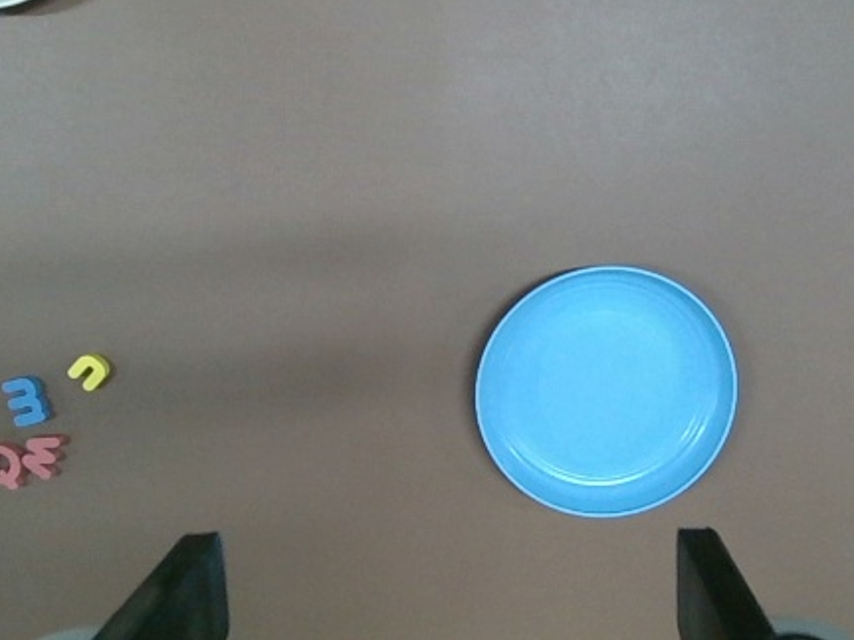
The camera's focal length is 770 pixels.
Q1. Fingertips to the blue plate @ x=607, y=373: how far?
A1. The gap is 0.439 m.

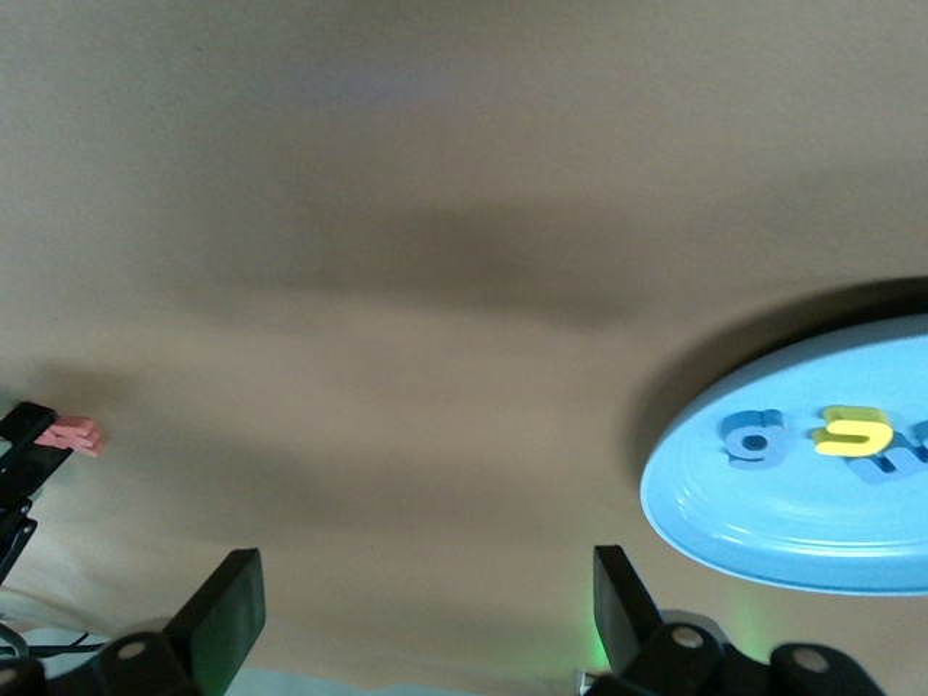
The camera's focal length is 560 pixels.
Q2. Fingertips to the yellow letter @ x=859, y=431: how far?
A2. The gap is 0.175 m.

